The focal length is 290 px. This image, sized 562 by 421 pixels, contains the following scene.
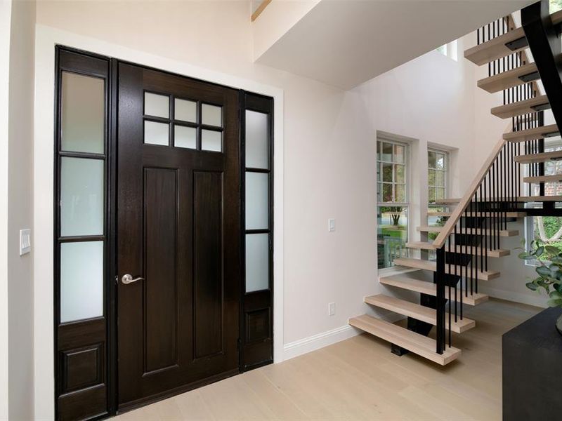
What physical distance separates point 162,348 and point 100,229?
37.7 inches

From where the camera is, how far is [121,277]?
2024mm

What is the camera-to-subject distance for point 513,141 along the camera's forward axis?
2860 mm

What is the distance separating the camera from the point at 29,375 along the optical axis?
1683mm

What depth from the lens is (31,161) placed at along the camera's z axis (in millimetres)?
1731

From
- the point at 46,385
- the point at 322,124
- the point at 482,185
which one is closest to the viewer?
the point at 46,385

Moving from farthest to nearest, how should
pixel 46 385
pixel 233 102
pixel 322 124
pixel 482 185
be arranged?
pixel 482 185
pixel 322 124
pixel 233 102
pixel 46 385

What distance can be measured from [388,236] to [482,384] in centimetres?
181

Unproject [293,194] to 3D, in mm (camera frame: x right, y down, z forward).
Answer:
(119, -154, 2751)

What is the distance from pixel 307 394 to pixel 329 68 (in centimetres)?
272

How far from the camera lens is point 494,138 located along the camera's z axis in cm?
457

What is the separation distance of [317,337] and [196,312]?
1284mm

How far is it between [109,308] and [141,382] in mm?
584

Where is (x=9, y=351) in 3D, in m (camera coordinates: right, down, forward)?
(-1.15, 0.60, 1.29)

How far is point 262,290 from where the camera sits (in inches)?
103

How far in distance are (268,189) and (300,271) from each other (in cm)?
85

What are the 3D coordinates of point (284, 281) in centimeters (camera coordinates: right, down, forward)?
(4, 65, 271)

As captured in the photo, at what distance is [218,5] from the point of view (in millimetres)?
2395

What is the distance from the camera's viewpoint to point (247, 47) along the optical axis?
2539 mm

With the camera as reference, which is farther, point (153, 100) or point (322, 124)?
point (322, 124)

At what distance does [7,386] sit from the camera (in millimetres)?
1261

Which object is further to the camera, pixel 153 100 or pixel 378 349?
pixel 378 349

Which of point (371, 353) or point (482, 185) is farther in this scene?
point (482, 185)
